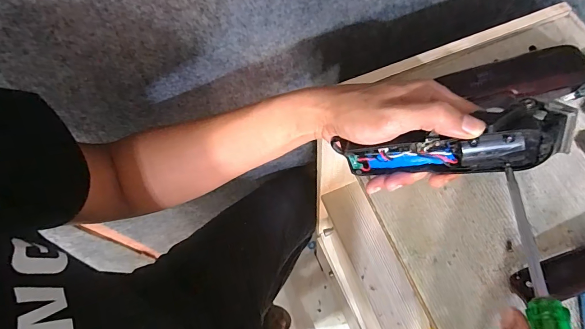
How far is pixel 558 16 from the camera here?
14.84 inches

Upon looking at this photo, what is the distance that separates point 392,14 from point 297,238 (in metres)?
0.437

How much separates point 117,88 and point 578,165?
491mm

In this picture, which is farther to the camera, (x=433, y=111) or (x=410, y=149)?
(x=410, y=149)

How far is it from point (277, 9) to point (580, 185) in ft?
1.181

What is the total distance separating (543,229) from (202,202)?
65.6 centimetres

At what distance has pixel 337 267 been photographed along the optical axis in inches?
32.88

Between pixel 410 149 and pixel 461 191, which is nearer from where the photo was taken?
pixel 410 149

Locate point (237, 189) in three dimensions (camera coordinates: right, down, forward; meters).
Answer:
(-0.123, 0.057, 0.812)

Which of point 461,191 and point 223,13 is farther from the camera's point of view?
point 223,13

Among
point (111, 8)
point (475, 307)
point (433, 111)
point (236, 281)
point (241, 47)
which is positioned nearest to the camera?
point (433, 111)

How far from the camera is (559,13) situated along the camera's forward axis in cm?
37.7

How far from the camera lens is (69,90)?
1.354 ft

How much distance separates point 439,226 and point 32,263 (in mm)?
306

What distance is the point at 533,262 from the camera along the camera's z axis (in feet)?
0.935

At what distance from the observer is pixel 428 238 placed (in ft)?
0.997

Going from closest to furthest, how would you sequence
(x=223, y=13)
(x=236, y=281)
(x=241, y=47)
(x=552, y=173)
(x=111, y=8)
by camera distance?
(x=552, y=173)
(x=111, y=8)
(x=223, y=13)
(x=241, y=47)
(x=236, y=281)

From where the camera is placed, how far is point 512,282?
28.0cm

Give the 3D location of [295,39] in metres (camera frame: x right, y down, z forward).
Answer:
(0.005, -0.164, 0.478)

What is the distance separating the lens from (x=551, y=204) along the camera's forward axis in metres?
0.305

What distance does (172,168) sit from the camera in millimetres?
373

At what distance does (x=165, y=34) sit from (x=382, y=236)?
41.8cm

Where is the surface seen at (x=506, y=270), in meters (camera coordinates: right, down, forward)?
(0.179, 0.088, 0.286)
